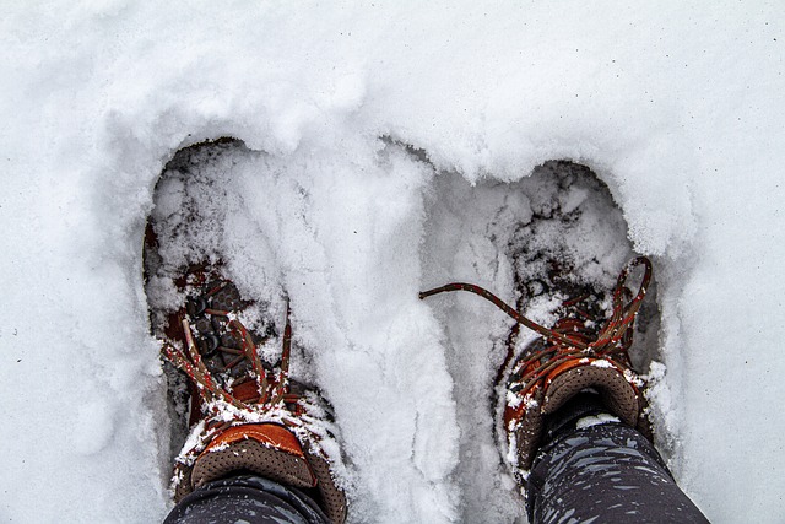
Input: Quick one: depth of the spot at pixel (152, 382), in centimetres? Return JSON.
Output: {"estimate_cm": 69.3}
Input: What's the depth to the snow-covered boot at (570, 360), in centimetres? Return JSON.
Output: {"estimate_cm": 69.0}
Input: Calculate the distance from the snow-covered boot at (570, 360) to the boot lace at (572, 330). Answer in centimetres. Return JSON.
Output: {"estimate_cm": 6.5}
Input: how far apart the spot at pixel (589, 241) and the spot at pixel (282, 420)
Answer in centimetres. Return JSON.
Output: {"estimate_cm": 30.0}
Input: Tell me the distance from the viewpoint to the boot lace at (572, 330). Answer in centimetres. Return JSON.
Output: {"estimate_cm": 75.1}
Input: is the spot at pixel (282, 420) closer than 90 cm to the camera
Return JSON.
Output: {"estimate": true}
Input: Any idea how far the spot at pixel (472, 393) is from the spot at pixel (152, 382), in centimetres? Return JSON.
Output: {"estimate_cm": 26.8}
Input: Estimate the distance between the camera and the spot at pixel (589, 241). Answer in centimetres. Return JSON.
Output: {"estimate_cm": 74.6}
